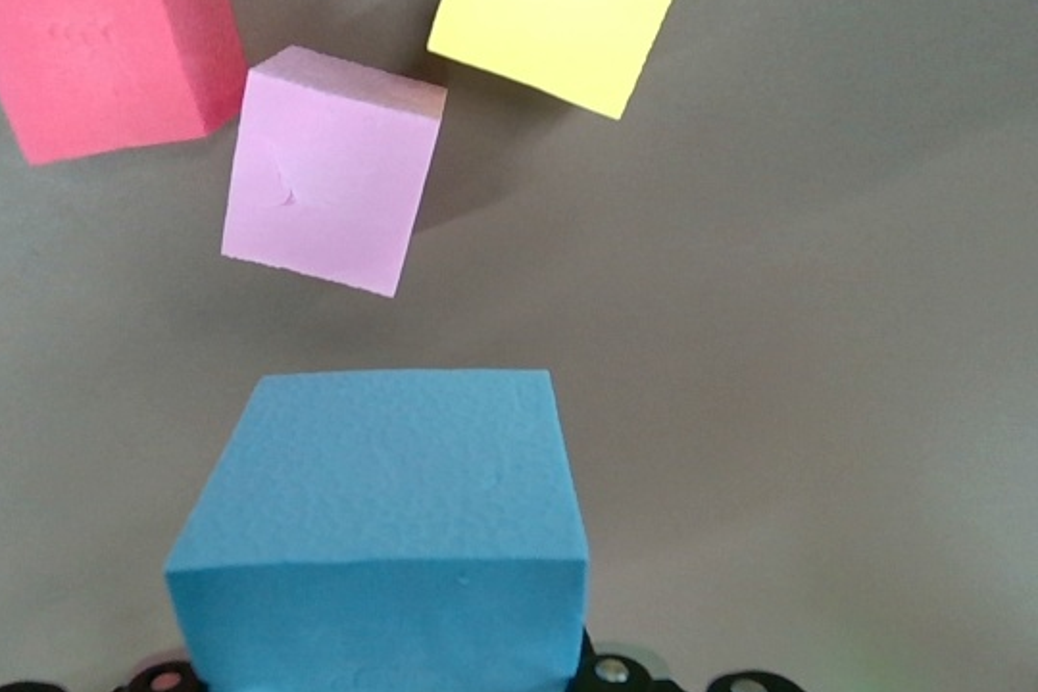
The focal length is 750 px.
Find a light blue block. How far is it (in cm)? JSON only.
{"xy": [373, 569], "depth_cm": 10.2}
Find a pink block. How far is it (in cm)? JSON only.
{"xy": [104, 39], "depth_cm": 21.9}
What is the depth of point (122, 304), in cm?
32.6
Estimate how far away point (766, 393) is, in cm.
33.7
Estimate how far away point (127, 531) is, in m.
0.39
